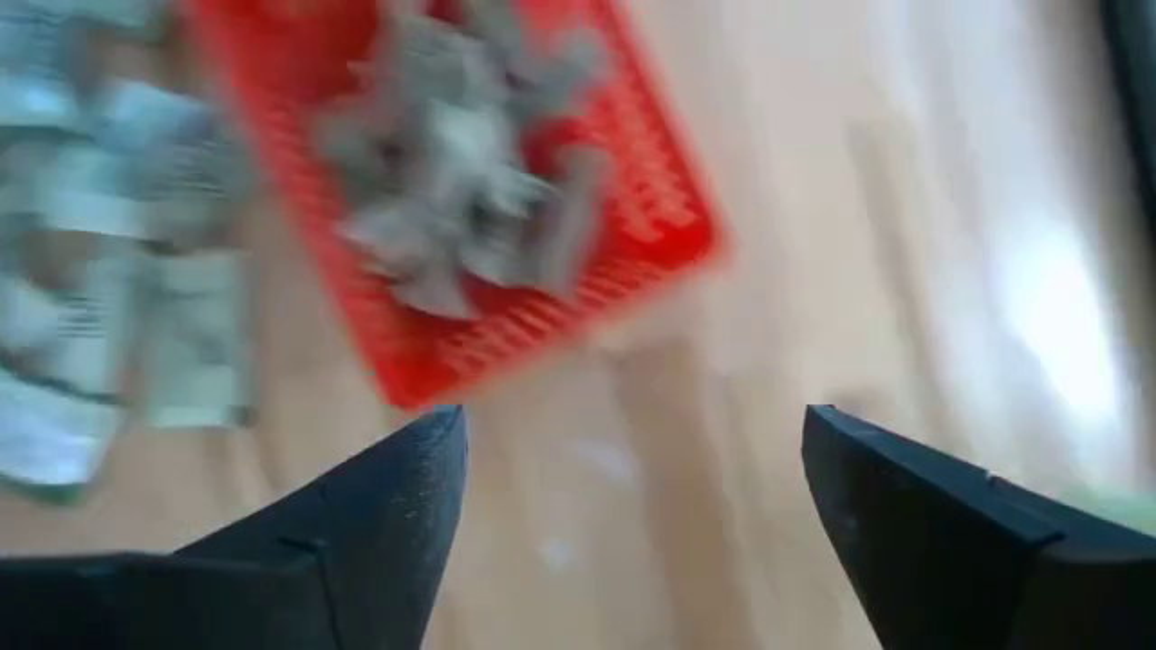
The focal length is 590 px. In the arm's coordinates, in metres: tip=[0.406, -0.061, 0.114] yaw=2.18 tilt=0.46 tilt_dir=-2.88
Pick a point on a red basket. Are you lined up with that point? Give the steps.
Red basket: pixel (282, 44)
Going straight down, the gripper lands at: (561, 395)
Gap right in the picture ≈ -0.103 m
Gap up in the picture ≈ 0.124 m
Picture right, in the arm's axes = (cos(yaw), sin(yaw)) = (cos(2.18), sin(2.18)) = (-0.572, 0.820)
Picture up, in the arm's axes = (-sin(yaw), cos(yaw)) = (-0.820, -0.572)
Move = gap right × picture right + gap up × picture up = -0.103 × (-0.572, 0.820) + 0.124 × (-0.820, -0.572) = (-0.043, -0.155) m
Target = tip + move = (0.406, -0.061) + (-0.043, -0.155) = (0.363, -0.216) m
Length of the move = √((-0.043)² + (-0.155)²) = 0.161 m
Lined up (within 0.02 m)? 0.161 ≥ 0.02, so no
